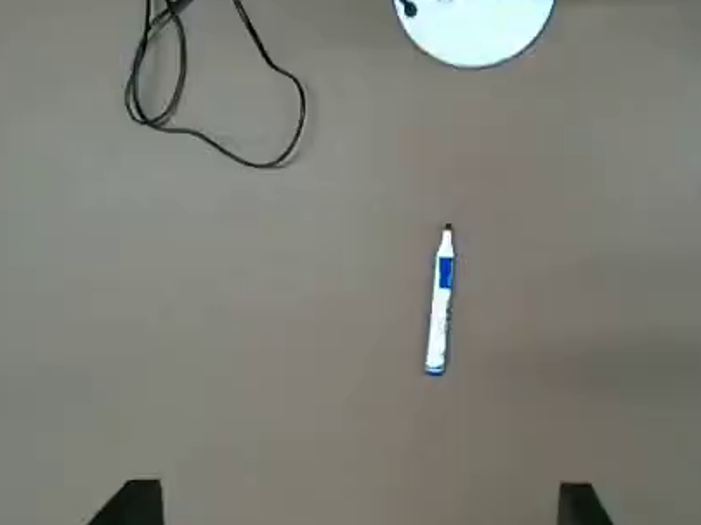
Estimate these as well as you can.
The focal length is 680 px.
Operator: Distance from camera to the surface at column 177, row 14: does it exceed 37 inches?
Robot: No.
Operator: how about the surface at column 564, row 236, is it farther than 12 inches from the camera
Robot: Yes.
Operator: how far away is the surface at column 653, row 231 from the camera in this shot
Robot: 22.7 inches.
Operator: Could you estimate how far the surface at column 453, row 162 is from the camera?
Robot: 23.5 inches.
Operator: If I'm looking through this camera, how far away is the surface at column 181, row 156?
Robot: 24.8 inches.
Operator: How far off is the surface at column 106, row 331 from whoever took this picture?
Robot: 25.5 inches.
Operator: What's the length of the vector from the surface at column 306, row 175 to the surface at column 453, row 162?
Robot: 5.2 inches.
